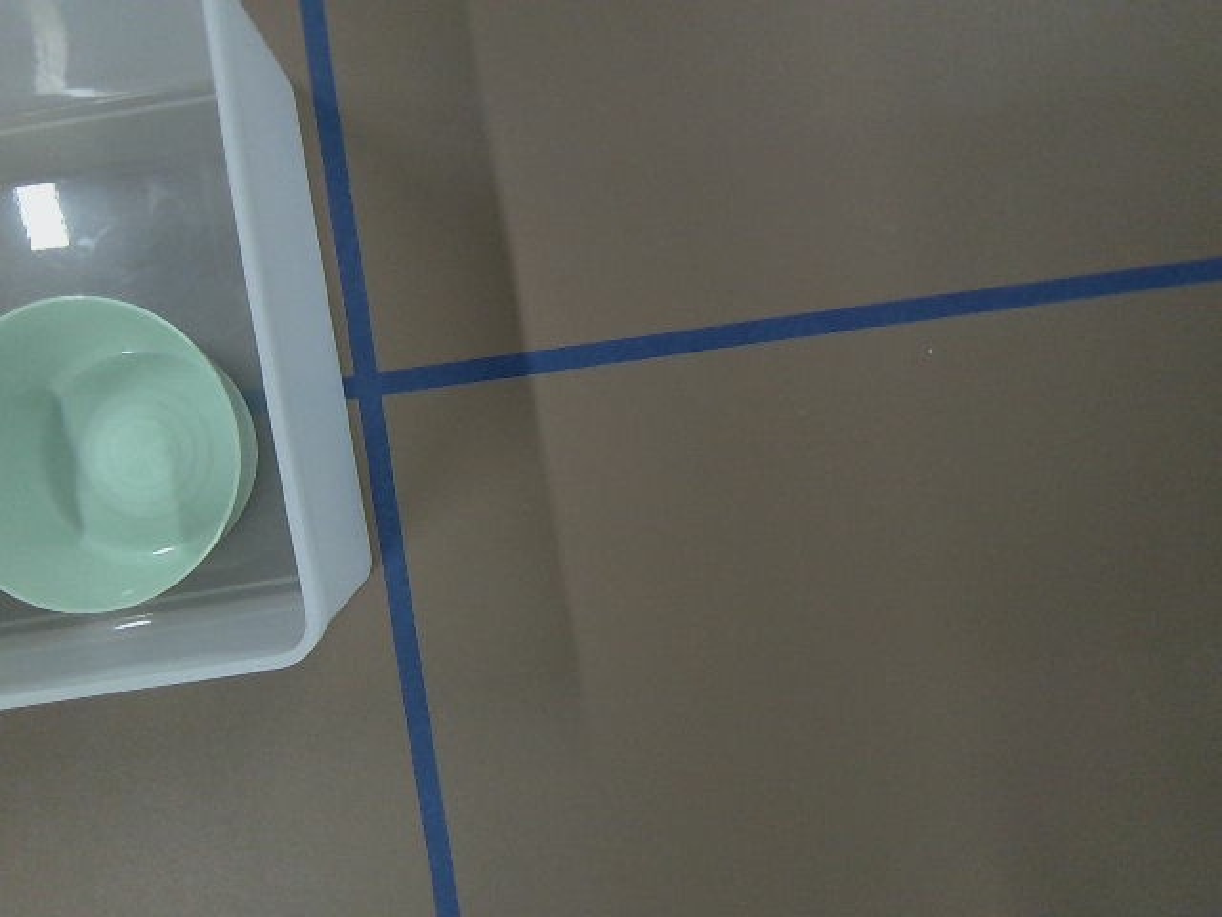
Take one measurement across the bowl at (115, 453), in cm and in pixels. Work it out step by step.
True size ≈ 12.1 cm
Edges: (128, 304), (128, 606)
Size in pixels = 606 − 304 = 302 px
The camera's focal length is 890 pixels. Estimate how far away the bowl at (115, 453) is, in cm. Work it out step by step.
Depth = focal length × true size / size in pixels = 890 × 12.1 / 302 = 35.7 cm
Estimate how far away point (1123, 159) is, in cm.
37.7
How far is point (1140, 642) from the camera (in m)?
0.382
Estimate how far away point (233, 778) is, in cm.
38.2
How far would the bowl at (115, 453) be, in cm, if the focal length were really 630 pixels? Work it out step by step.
Depth = focal length × true size / size in pixels = 630 × 12.1 / 302 = 25.2 cm
